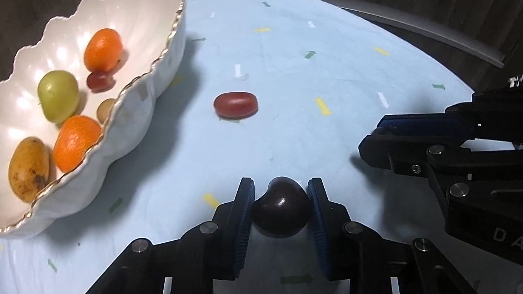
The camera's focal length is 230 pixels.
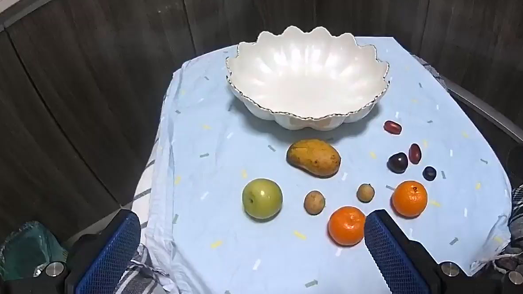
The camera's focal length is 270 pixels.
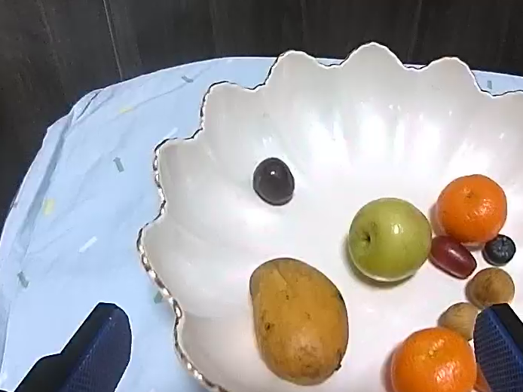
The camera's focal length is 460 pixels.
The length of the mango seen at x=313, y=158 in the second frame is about 7.4 centimetres.
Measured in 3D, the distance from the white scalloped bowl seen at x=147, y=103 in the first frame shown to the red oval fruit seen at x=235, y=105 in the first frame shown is 6.0 centimetres.
